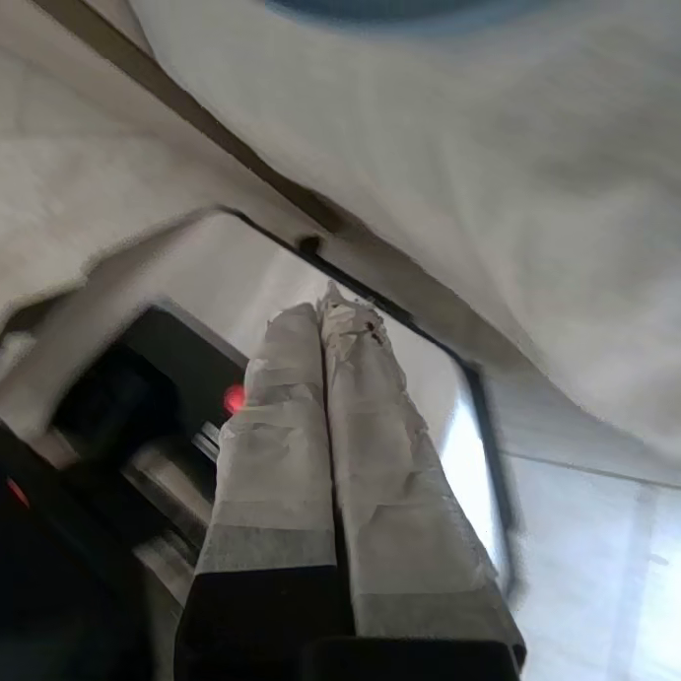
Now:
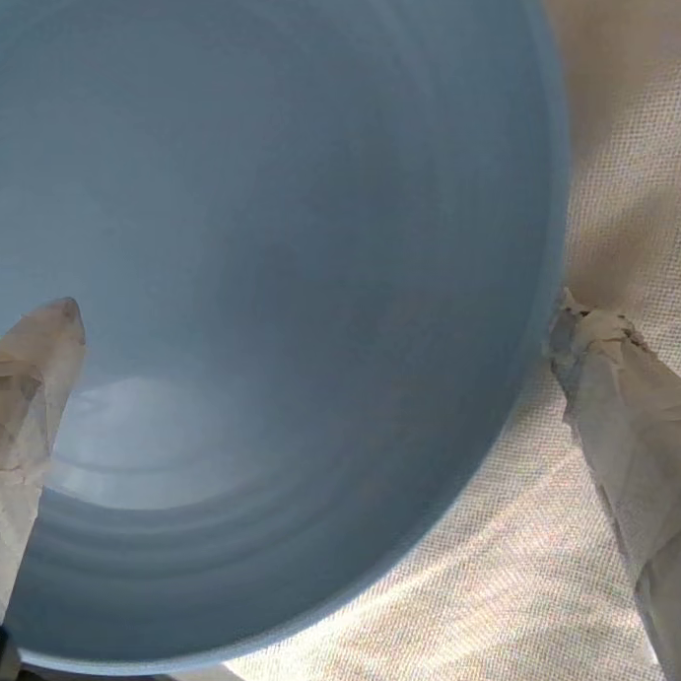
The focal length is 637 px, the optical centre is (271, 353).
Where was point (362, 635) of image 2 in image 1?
[533, 62]
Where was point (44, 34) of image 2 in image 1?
out of view
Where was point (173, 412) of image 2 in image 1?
out of view
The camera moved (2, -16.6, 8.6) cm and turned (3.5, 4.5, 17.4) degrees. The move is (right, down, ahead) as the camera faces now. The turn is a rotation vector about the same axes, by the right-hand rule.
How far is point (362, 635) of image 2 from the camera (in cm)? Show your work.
Same point in image 1: (533, 62)
Lens distortion: small
With the camera's turn undone = (533, 62) rotated by (-3.5, -4.5, -17.4) degrees = (383, 59)
Shift in y = 59 - 635 = -576 px
Pixels from centre = 59 - 353 = -294 px
Depth = (focal length · move down - pixels from centre · move ahead) / shift = (637 · (-16.6) - (-294) · 8.6) / (-576) = (-10574.2 - (-2528.4)) / (-576) = -8045.8 / (-576) = 14.0 cm
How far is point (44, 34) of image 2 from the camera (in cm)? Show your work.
Same point in image 1: out of view, so can't triangulate
Depth ≈ 16.2 cm
